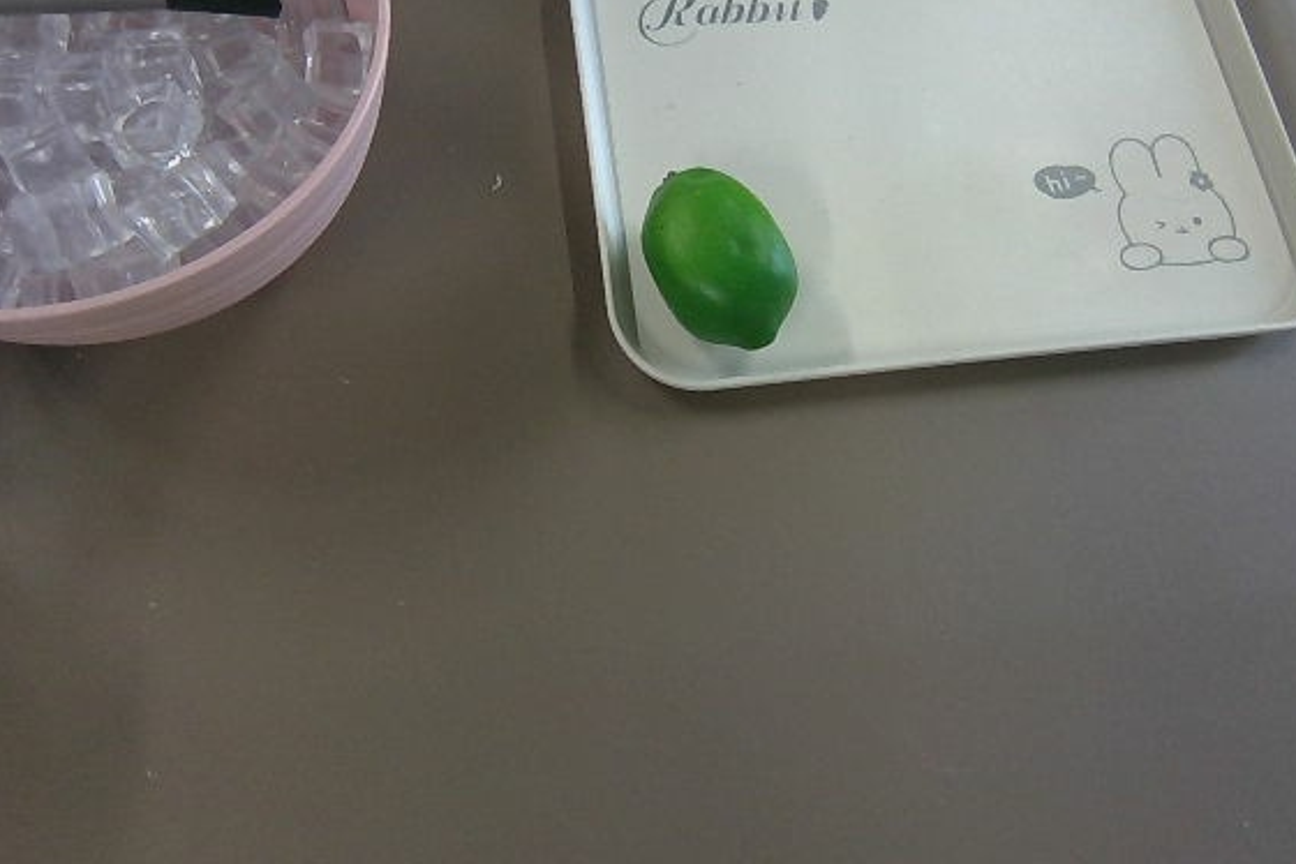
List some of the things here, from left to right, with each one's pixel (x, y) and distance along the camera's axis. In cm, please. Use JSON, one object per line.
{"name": "clear ice cube", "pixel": [26, 287], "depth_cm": 31.8}
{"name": "clear ice cube", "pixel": [51, 160], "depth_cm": 33.4}
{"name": "clear ice cube", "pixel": [70, 225], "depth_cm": 32.2}
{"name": "clear ice cube", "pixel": [70, 84], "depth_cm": 34.7}
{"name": "clear ice cube", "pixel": [132, 262], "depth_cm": 31.9}
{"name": "clear ice cube", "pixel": [142, 65], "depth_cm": 35.5}
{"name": "clear ice cube", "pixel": [162, 128], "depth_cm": 34.5}
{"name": "clear ice cube", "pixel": [172, 209], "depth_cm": 32.8}
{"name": "clear ice cube", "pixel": [239, 54], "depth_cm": 36.5}
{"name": "clear ice cube", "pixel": [259, 112], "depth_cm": 35.5}
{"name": "clear ice cube", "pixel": [336, 51], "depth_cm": 36.5}
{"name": "green lime", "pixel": [714, 252], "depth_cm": 37.6}

